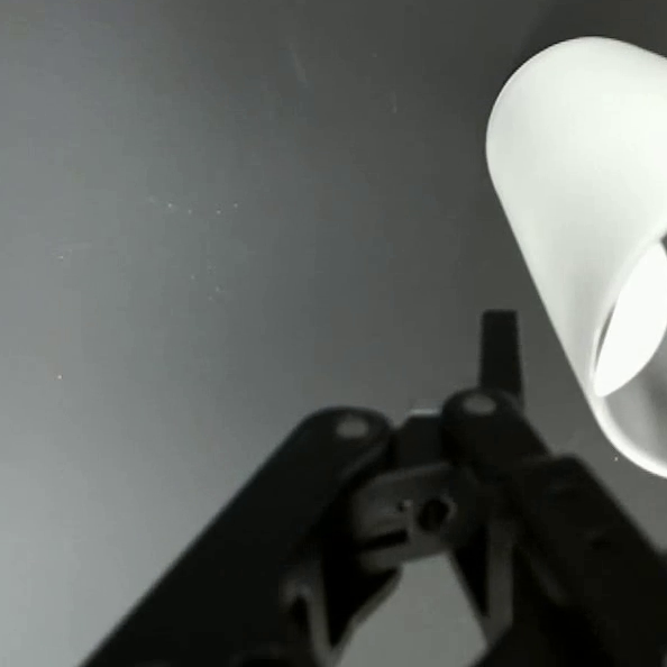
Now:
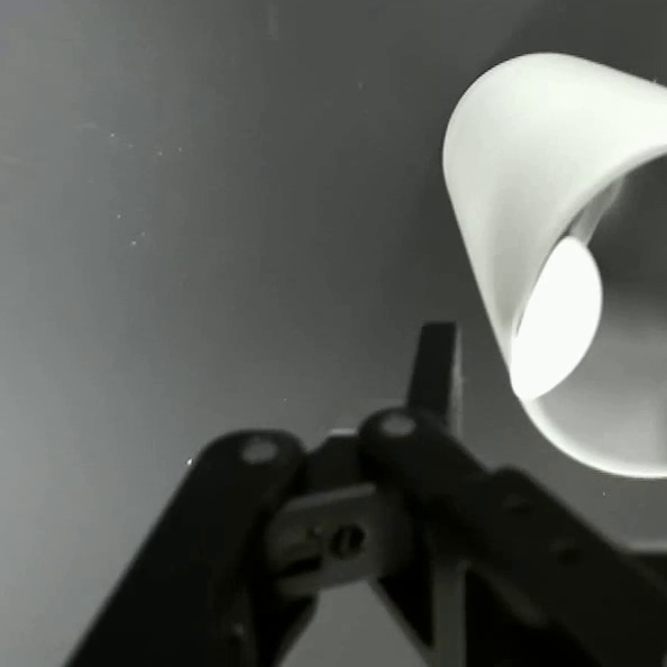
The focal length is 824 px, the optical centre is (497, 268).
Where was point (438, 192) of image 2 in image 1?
[484, 185]
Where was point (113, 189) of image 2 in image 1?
[175, 243]
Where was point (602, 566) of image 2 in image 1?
on the gripper
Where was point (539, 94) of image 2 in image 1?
[575, 101]
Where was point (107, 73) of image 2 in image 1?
[147, 137]
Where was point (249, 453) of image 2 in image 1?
on the gripper
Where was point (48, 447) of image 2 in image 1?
[163, 480]
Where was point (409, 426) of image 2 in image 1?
on the gripper
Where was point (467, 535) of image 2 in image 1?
on the gripper
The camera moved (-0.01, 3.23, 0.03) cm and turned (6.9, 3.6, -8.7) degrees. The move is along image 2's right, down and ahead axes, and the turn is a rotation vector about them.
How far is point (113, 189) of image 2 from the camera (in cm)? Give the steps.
Match in image 1: (175, 243)
Lens distortion: small
Without the rotation = (175, 243) rotated by (-6.9, -3.6, 8.7) degrees = (114, 289)
Shift in y = 289 - 189 = 100 px
Pixels from centre = 289 - 268 = 21 px
Depth = (focal length * move down - pixels from centre * move ahead) / shift = (824 * 3.23 - 21 * 0.03) / 100 = (2661.52 - 0.63) / 100 = 2660.89 / 100 = 26.6 cm
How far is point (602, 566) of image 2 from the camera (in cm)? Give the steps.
Match in image 1: it moves with the camera, so can't triangulate
Estimated depth ≈ 8.4 cm
